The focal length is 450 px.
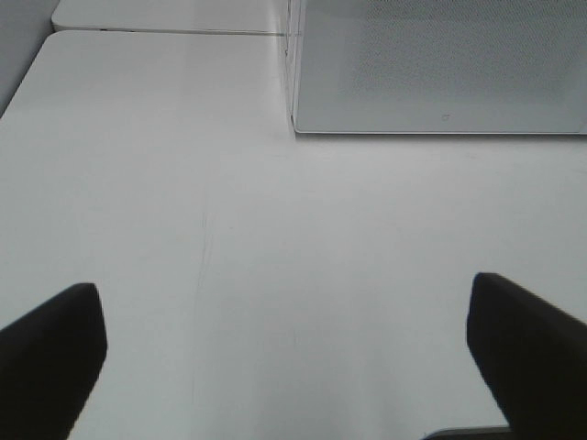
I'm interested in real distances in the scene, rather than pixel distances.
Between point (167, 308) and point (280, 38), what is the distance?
1.571 ft

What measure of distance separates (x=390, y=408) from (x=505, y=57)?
1.224 ft

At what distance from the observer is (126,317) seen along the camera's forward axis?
393 mm

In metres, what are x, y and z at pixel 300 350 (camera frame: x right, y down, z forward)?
(0.007, 0.126, 0.379)

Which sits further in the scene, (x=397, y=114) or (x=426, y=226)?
(x=397, y=114)

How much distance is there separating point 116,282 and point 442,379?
0.293 m

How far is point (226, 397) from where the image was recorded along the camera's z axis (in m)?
0.352

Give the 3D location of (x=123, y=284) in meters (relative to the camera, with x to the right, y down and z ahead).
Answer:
(-0.153, 0.077, 0.414)

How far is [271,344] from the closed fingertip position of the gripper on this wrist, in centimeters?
27.6

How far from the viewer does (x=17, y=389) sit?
0.085 meters

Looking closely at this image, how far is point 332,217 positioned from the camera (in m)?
0.478

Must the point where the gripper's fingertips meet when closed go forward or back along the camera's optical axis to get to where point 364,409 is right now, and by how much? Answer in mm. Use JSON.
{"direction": "forward", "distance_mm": 230}

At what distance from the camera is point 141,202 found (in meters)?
0.480

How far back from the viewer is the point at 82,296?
0.108 m

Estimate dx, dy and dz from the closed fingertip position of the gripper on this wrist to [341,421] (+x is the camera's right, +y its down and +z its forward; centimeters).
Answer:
(3.8, 13.5, 22.3)

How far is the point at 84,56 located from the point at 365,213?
0.469 metres

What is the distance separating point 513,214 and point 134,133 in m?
0.443

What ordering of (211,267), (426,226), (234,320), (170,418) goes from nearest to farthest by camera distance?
(170,418) < (234,320) < (211,267) < (426,226)

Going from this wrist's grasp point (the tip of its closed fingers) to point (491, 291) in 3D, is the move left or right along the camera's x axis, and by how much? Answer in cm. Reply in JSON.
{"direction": "right", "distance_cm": 4.8}

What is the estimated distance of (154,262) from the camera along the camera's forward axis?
0.431 meters

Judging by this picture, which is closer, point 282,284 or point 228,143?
point 282,284

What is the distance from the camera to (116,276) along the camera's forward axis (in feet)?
1.376

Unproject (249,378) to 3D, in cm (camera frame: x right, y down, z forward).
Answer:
(-3.3, 14.2, 36.2)

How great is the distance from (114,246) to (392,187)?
29.9 centimetres

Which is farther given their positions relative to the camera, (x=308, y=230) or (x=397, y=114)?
(x=397, y=114)

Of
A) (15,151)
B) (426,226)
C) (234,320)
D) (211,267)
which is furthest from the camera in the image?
(15,151)

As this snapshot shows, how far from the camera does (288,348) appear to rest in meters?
0.380
